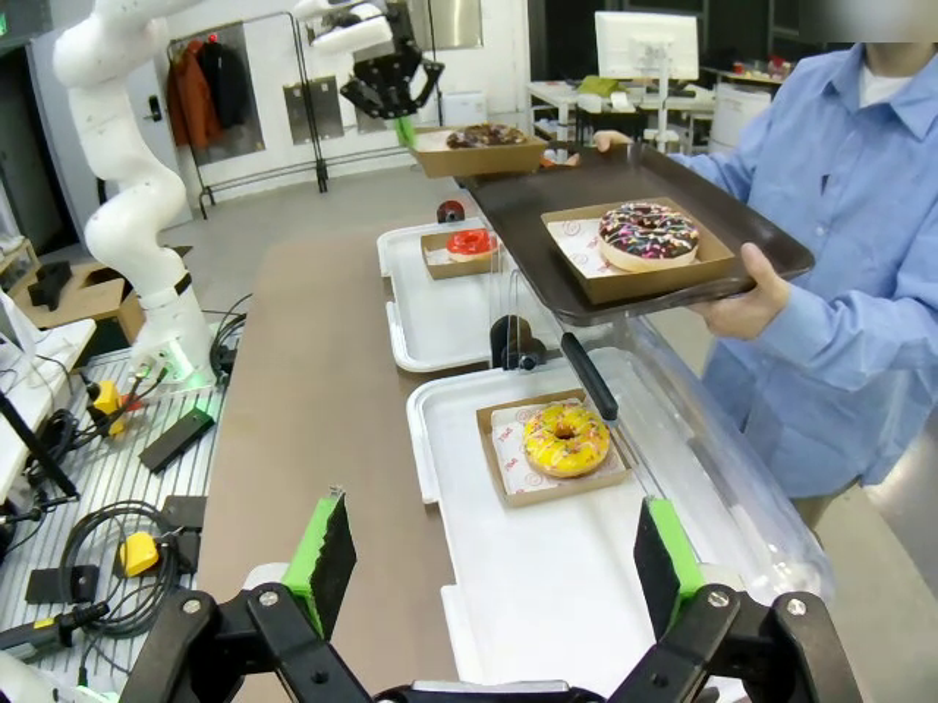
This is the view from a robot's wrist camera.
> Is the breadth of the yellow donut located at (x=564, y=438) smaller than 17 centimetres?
Yes.
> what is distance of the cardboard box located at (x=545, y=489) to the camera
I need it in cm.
52.3 centimetres.
